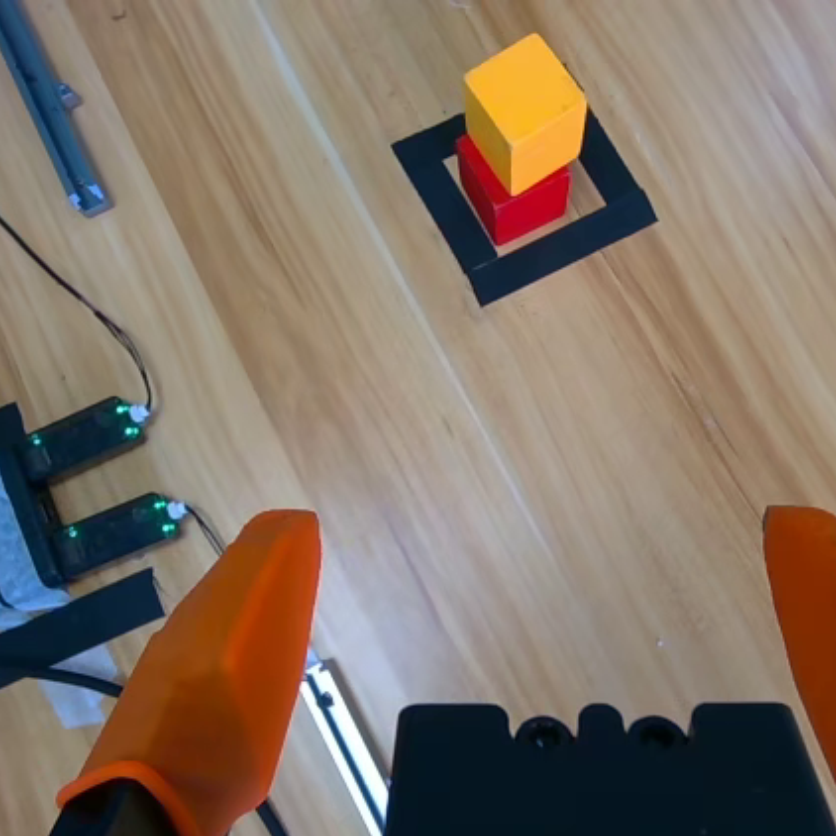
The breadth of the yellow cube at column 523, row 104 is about 4.9 centimetres.
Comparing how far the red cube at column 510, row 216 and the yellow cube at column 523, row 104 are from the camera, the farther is the red cube.
